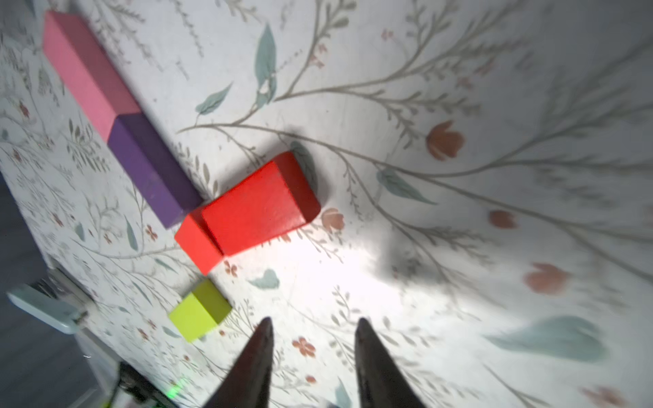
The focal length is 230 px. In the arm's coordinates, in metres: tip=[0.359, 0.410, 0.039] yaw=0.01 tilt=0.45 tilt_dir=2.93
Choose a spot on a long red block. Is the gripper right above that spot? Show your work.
Long red block: at (258, 201)
Spot straight below the gripper: (340, 287)
Error right in the image ≈ -0.034 m
Error up in the image ≈ 0.044 m
Image right, in the arm's axes = (cos(yaw), sin(yaw)) = (cos(0.01), sin(0.01)) = (1.000, 0.010)
Image up, in the arm's axes = (-sin(yaw), cos(yaw)) = (-0.010, 1.000)
Move = error right * image right + error up * image up = -0.034 * (1.000, 0.010) + 0.044 * (-0.010, 1.000) = (-0.034, 0.044) m
New position = tip + move = (0.359, 0.410) + (-0.034, 0.044) = (0.325, 0.454) m
Length of the move = sqrt((-0.034)^2 + 0.044^2) = 0.056 m
Lined up (within 0.02 m)? 0.056 >= 0.02, so no
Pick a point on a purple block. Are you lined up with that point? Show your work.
Purple block: at (151, 169)
Spot straight below the gripper: (340, 287)
Error right in the image ≈ -0.107 m
Error up in the image ≈ 0.050 m
Image right, in the arm's axes = (cos(yaw), sin(yaw)) = (cos(0.01), sin(0.01)) = (1.000, 0.010)
Image up, in the arm's axes = (-sin(yaw), cos(yaw)) = (-0.010, 1.000)
Move = error right * image right + error up * image up = -0.107 * (1.000, 0.010) + 0.050 * (-0.010, 1.000) = (-0.107, 0.049) m
New position = tip + move = (0.359, 0.410) + (-0.107, 0.049) = (0.252, 0.459) m
Length of the move = sqrt((-0.107)^2 + 0.049^2) = 0.118 m
Lined up (within 0.02 m)? 0.118 >= 0.02, so no
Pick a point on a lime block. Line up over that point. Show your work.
Lime block: at (198, 311)
Spot straight below the gripper: (340, 287)
Error right in the image ≈ -0.100 m
Error up in the image ≈ -0.047 m
Image right, in the arm's axes = (cos(yaw), sin(yaw)) = (cos(0.01), sin(0.01)) = (1.000, 0.010)
Image up, in the arm's axes = (-sin(yaw), cos(yaw)) = (-0.010, 1.000)
Move = error right * image right + error up * image up = -0.100 * (1.000, 0.010) + (-0.047) * (-0.010, 1.000) = (-0.100, -0.048) m
New position = tip + move = (0.359, 0.410) + (-0.100, -0.048) = (0.259, 0.362) m
Length of the move = sqrt((-0.100)^2 + (-0.048)^2) = 0.111 m
Lined up before moving (within 0.02 m)? 0.111 >= 0.02, so no
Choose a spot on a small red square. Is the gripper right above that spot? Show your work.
Small red square: at (198, 244)
Spot straight below the gripper: (340, 287)
Error right in the image ≈ -0.081 m
Error up in the image ≈ 0.012 m
Image right, in the arm's axes = (cos(yaw), sin(yaw)) = (cos(0.01), sin(0.01)) = (1.000, 0.010)
Image up, in the arm's axes = (-sin(yaw), cos(yaw)) = (-0.010, 1.000)
Move = error right * image right + error up * image up = -0.081 * (1.000, 0.010) + 0.012 * (-0.010, 1.000) = (-0.081, 0.011) m
New position = tip + move = (0.359, 0.410) + (-0.081, 0.011) = (0.278, 0.421) m
Length of the move = sqrt((-0.081)^2 + 0.011^2) = 0.082 m
Lined up (within 0.02 m)? 0.082 >= 0.02, so no
